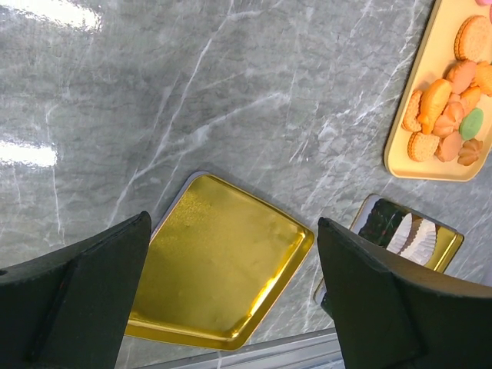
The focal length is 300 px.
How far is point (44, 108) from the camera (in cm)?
20.3
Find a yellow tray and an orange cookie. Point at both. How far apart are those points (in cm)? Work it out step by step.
Yellow tray: pixel (226, 251), depth: about 31.6 cm
Orange cookie: pixel (423, 145), depth: about 37.4 cm
Offset in the image plane: about 27.1 cm
Depth offset = 37.4 - 31.6 = 5.8 cm
Straight-line distance = sqrt(offset in the image plane^2 + depth offset^2) = sqrt(27.1^2 + 5.8^2) = 27.7 cm
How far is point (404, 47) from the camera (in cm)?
32.1
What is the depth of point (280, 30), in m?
0.254
